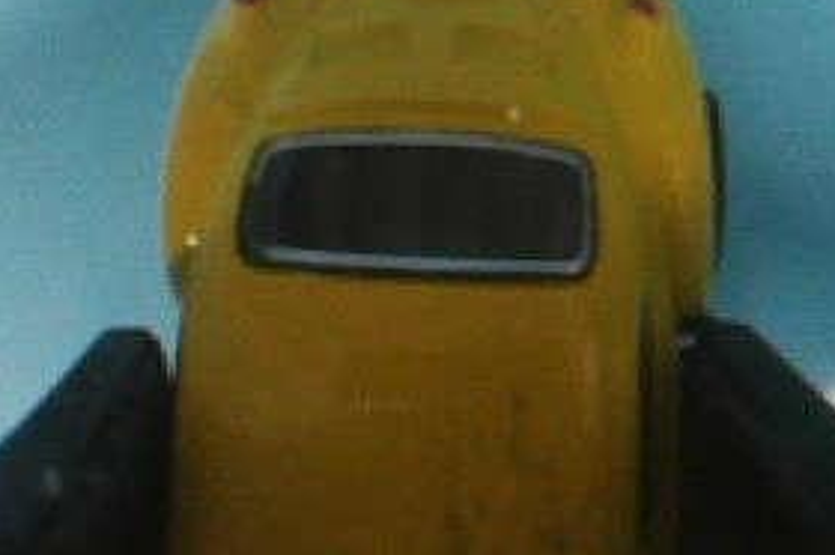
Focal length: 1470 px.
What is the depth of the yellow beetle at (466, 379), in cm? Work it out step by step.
Real span ≈ 3.7 cm
Endpoints: (179, 378), (674, 380)
Span in pixels = √((674 - 179)² + (380 - 378)²) = 495 px
Depth = focal length · real span / span in pixels = 1470 · 3.7 / 495 = 11.0 cm
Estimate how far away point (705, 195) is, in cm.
12.6
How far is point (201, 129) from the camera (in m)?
0.12
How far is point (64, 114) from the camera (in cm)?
18.5
